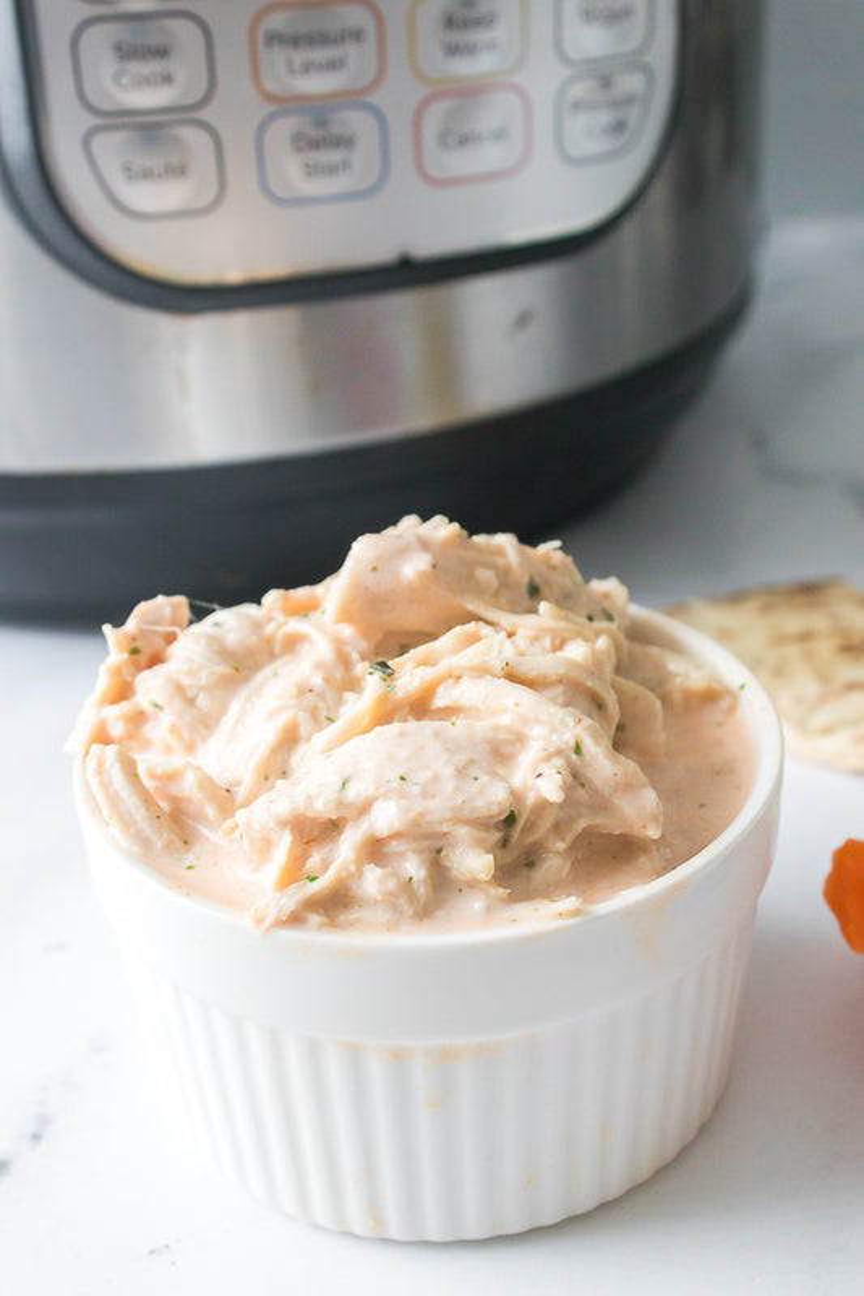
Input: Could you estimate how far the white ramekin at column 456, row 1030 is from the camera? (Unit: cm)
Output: 27.9cm
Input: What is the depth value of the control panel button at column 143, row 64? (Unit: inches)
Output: 14.5in
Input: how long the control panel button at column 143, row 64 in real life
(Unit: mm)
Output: 23mm
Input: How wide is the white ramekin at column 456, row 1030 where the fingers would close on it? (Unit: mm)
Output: 83mm
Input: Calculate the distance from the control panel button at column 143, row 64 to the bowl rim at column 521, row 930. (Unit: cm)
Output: 17.3cm
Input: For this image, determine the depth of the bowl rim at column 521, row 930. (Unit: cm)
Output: 27.3cm
